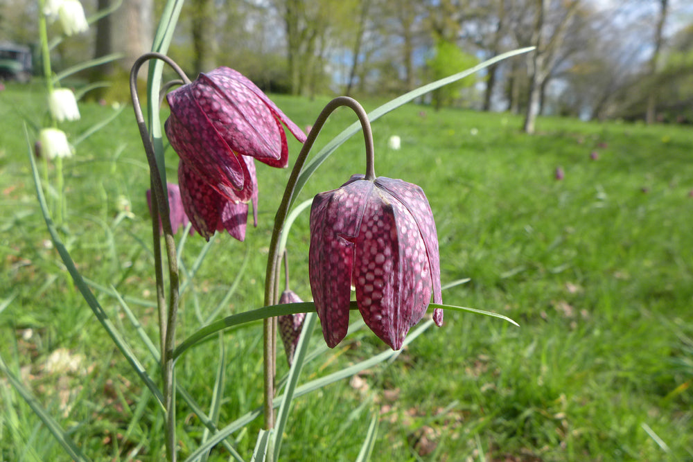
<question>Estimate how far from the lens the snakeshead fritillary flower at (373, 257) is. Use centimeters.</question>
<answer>About 12.0 cm</answer>
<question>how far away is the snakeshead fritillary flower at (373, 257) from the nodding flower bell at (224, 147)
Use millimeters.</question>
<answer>About 47 mm</answer>
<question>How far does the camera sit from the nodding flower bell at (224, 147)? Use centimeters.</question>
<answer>About 13.0 cm</answer>
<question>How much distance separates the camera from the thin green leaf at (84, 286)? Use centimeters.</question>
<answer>About 14.2 cm</answer>
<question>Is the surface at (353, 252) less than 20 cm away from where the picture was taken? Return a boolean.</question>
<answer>True</answer>
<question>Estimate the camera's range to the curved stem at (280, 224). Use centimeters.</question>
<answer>About 13.1 cm</answer>
